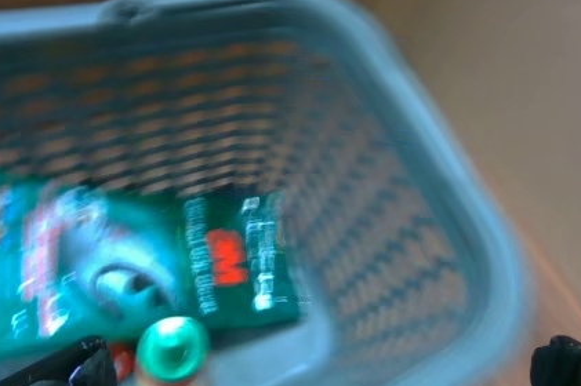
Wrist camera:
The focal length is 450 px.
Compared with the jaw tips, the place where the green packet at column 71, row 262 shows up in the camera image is higher.
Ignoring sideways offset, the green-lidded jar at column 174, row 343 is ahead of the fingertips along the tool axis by 18cm.
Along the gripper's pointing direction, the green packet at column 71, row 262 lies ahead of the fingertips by 21cm.
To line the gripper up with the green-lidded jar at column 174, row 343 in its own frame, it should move 11cm left and 16cm down.
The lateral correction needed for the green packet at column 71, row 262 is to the left.
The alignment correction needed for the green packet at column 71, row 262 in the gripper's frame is 20cm left and 12cm down.
